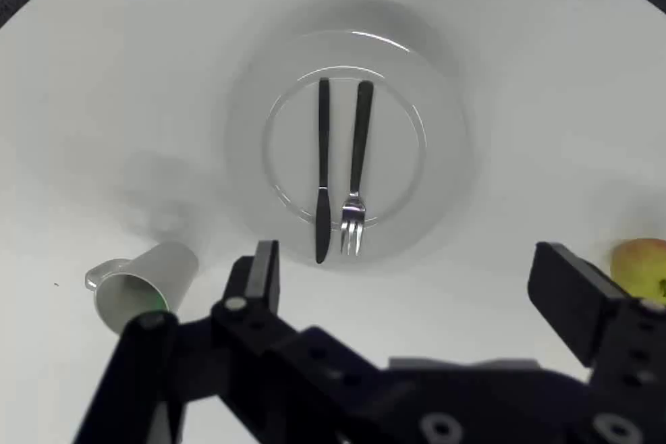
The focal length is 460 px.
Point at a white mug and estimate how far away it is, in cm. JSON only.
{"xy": [168, 269], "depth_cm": 51.7}
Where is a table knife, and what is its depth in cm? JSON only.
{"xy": [323, 168], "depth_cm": 50.7}
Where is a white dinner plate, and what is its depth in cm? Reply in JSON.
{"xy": [397, 150], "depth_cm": 49.2}
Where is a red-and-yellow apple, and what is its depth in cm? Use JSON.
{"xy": [652, 265], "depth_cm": 44.1}
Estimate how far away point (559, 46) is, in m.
0.443
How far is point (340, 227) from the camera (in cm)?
52.8
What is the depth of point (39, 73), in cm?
53.9
